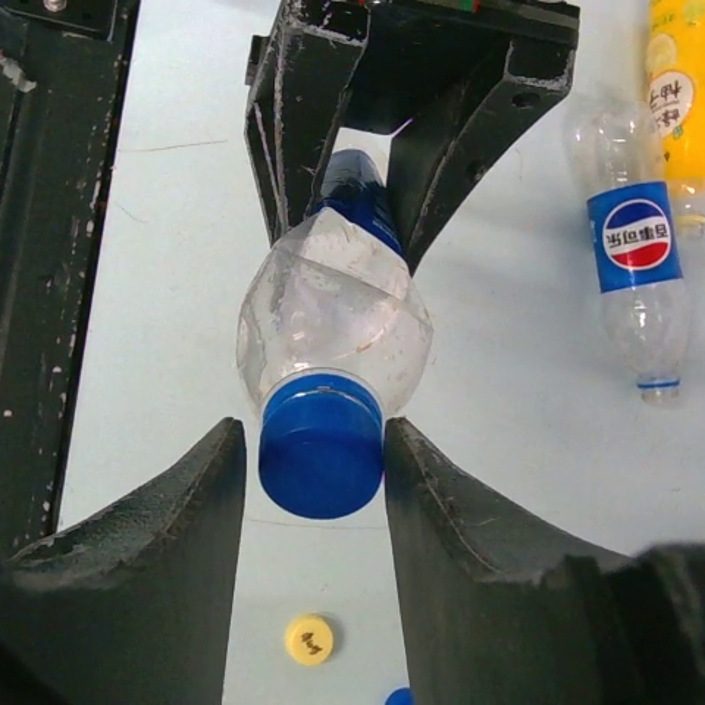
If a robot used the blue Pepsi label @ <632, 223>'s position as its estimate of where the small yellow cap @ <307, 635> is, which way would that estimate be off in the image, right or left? right
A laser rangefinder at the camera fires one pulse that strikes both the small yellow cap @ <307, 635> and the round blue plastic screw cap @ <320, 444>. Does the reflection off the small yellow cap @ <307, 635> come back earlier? no
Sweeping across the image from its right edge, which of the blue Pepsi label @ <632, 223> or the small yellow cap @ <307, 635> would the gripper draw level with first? the blue Pepsi label
